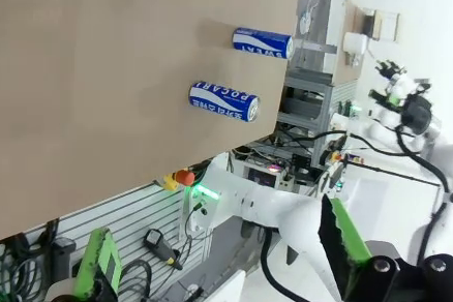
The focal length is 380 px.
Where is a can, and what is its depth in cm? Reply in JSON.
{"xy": [232, 102], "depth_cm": 67.6}
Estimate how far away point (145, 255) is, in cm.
99.1
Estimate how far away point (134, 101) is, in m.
0.600
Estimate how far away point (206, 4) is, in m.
0.695
